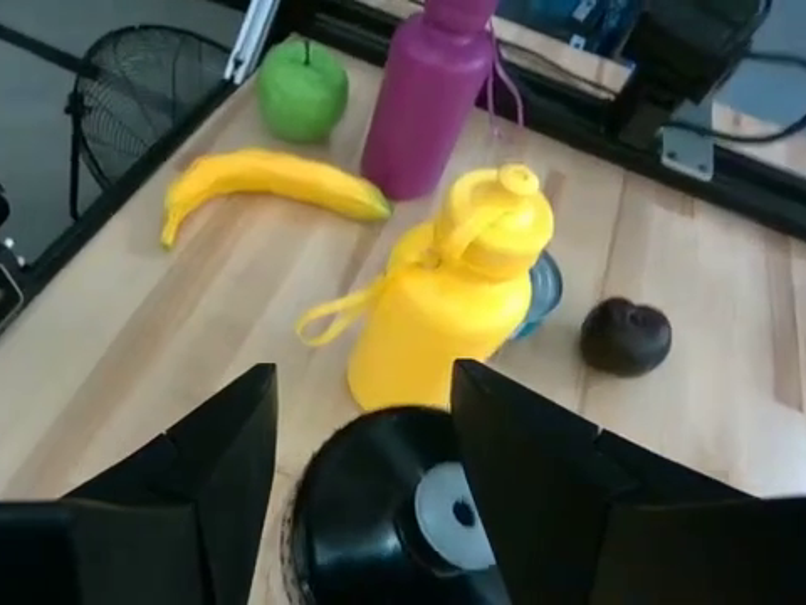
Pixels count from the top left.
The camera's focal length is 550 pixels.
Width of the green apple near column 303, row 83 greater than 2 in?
Yes
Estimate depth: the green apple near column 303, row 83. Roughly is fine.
Around 0.44 m
